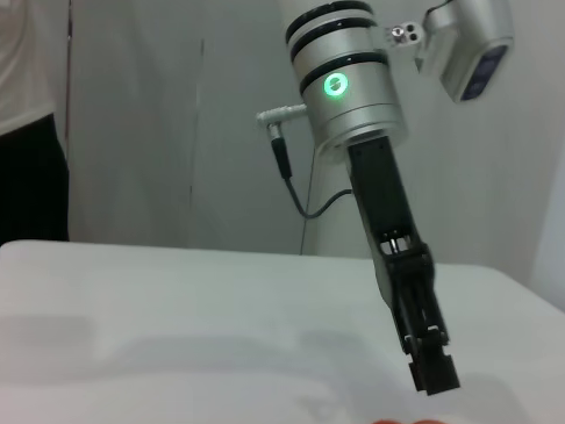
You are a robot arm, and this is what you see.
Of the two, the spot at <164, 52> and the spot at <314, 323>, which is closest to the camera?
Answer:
The spot at <314, 323>.
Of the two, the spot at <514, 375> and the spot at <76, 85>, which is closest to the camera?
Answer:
The spot at <514, 375>.
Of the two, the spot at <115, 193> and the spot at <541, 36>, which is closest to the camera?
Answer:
The spot at <541, 36>.
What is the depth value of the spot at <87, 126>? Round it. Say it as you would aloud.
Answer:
One hundred eighty-eight centimetres.
